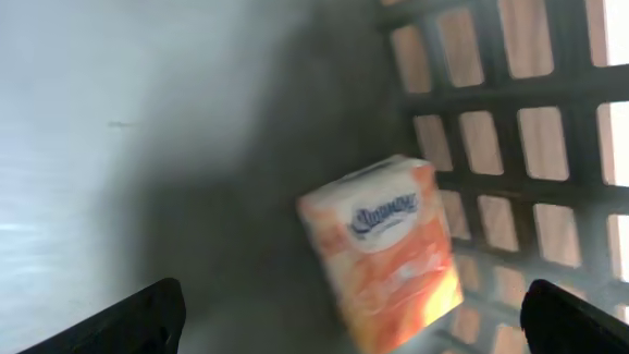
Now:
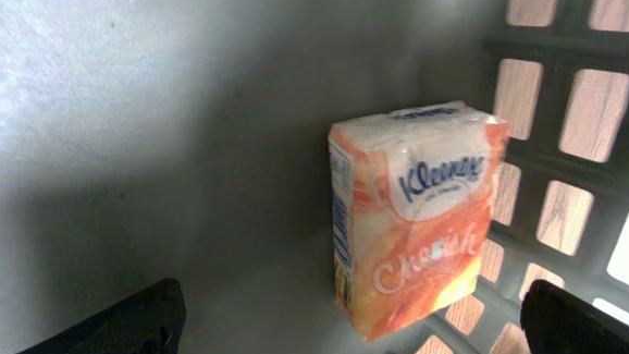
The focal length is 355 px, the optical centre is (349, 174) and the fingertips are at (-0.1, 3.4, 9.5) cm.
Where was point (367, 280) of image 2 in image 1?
[354, 306]
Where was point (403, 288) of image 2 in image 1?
[387, 307]
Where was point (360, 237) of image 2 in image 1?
[335, 274]
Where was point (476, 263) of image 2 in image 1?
[450, 276]
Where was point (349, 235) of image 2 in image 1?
[330, 275]
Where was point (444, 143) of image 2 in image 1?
[377, 190]
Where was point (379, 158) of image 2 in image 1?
[328, 213]
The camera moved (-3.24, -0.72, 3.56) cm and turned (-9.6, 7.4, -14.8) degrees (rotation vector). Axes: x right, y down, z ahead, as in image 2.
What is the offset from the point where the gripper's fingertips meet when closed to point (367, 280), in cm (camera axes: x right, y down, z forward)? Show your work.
Same point in image 1: (354, 306)
Lens distortion: small
Corrected for the turn = (354, 306) rotated by (9.6, -7.4, 14.8) degrees = (284, 235)
Disparity in x = 284 − 367 = -83 px
Pixels from centre = 284 − 349 = -65 px
Depth = (focal length × move right − pixels from centre × move ahead) ÷ disparity = (355 × (-3.24) − (-65) × 3.56) ÷ (-83) = (-1150.2 − (-231.4)) ÷ (-83) = -918.8 ÷ (-83) = 11.1 cm
Right of the camera = (x − centre x) × depth ÷ focal length = (367 − 349) × 11.1 ÷ 355 = 0.6 cm
Down from the camera = (y − centre y) × depth ÷ focal length = (280 − 174) × 11.1 ÷ 355 = 3.3 cm
Offset = (right, down, depth) − fingertips = (0.6, 3.3, 11.1) − (-0.1, 3.4, 9.5) = (0.7, -0.1, 1.6) cm
Would the fingertips close on that exact spot? maybe
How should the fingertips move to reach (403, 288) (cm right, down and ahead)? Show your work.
Same point in image 1: (387, 307)
Lens distortion: small
Corrected for the turn = (387, 307) rotated by (9.6, -7.4, 14.8) degrees = (315, 242)
Disparity in x = 315 − 403 = -88 px
Pixels from centre = 315 − 349 = -34 px
Depth = (focal length × move right − pixels from centre × move ahead) ÷ disparity = (355 × (-3.24) − (-34) × 3.56) ÷ (-88) = (-1150.2 − (-121.04)) ÷ (-88) = -1029.16 ÷ (-88) = 11.7 cm
Right of the camera = (x − centre x) × depth ÷ focal length = (403 − 349) × 11.7 ÷ 355 = 1.8 cm
Down from the camera = (y − centre y) × depth ÷ focal length = (288 − 174) × 11.7 ÷ 355 = 3.8 cm
Offset = (right, down, depth) − fingertips = (1.8, 3.8, 11.7) − (-0.1, 3.4, 9.5) = (1.9, 0.4, 2.2) cm
Would the fingertips close on that exact spot? no
